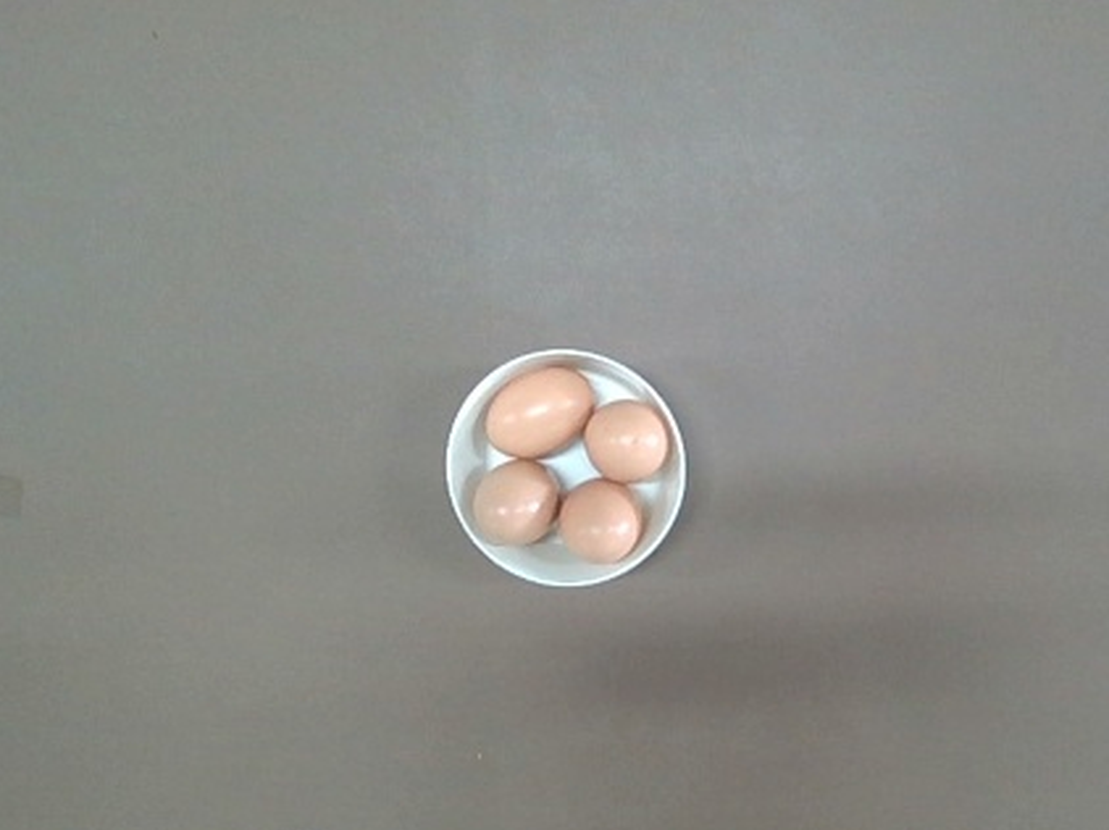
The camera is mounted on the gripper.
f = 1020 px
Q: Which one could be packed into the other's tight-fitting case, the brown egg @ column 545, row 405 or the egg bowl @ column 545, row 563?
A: The brown egg.
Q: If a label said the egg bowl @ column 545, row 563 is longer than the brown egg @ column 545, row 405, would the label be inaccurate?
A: No.
